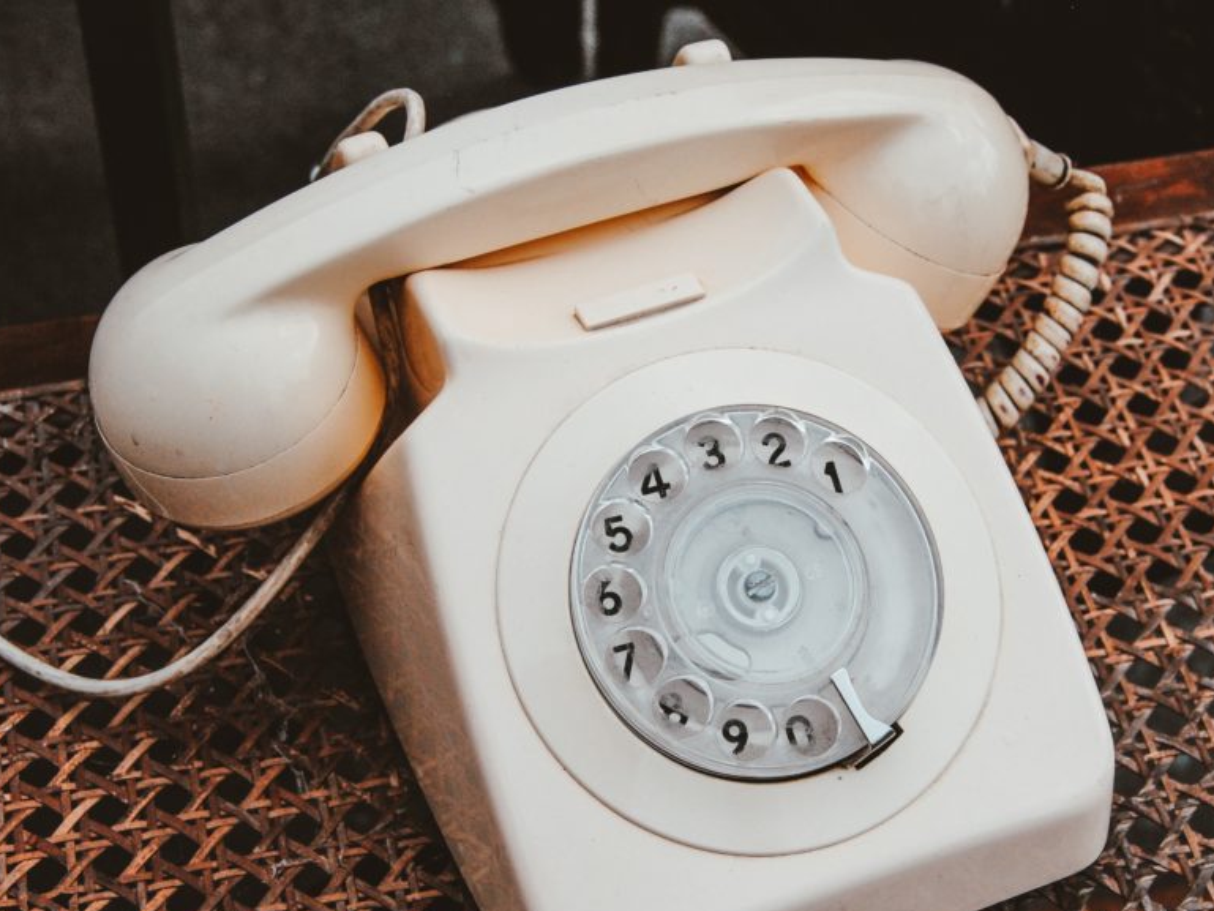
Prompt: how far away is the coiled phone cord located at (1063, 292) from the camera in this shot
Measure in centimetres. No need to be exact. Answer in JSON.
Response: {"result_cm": 59}

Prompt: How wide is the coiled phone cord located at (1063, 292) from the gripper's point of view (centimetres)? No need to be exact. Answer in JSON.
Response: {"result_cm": 1}

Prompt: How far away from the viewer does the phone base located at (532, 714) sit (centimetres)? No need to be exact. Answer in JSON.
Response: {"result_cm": 50}

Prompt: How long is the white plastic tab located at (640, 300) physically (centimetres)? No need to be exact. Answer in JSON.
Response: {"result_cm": 3}

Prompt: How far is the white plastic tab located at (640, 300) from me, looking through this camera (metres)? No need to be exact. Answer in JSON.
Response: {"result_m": 0.53}

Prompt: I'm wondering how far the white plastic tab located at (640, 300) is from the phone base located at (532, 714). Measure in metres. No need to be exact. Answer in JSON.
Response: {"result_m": 0.10}

